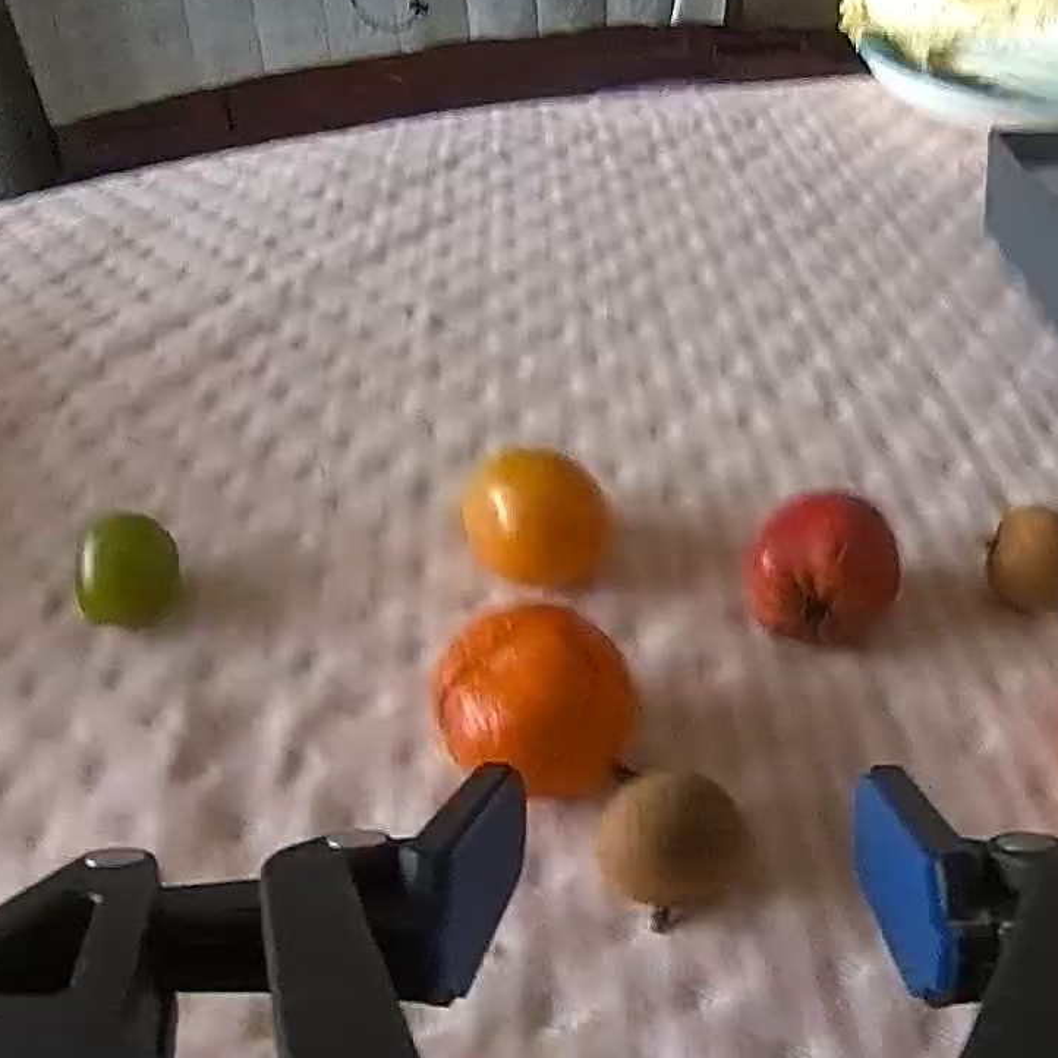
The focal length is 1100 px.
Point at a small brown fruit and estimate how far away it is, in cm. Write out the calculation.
Pixel: (1033, 559)
Edges: (1035, 504), (1035, 614)
Apparent size = 614 - 504 = 110 px
Physical size ~ 2.5 cm
Distance = focal length * physical size / apparent size = 1100 * 2.5 / 110 = 25.0 cm
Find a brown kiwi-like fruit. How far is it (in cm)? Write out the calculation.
Pixel: (668, 840)
Edges: (618, 895), (724, 790)
Apparent size = sqrt((724 - 618)**2 + (895 - 790)**2) = 149 px
Physical size ~ 2.7 cm
Distance = focal length * physical size / apparent size = 1100 * 2.7 / 149 = 19.9 cm
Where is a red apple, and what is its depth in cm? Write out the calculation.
Pixel: (825, 567)
Edges: (745, 568), (901, 568)
Apparent size = 901 - 745 = 156 px
Physical size ~ 3.4 cm
Distance = focal length * physical size / apparent size = 1100 * 3.4 / 156 = 24.0 cm
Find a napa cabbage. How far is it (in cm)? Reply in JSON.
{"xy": [1033, 24], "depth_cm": 47.7}
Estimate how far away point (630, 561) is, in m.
0.269
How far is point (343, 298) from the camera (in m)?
0.382
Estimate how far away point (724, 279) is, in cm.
38.2
